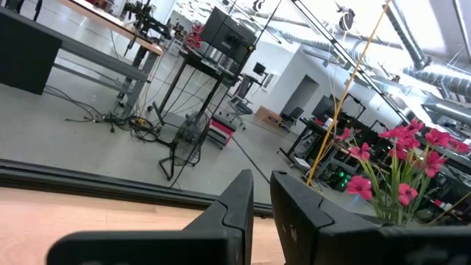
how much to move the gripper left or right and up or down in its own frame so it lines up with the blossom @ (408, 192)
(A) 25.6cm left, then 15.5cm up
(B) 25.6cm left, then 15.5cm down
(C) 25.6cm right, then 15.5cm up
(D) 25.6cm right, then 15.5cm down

(D)

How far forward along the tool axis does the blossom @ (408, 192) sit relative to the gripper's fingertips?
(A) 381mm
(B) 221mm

(B)

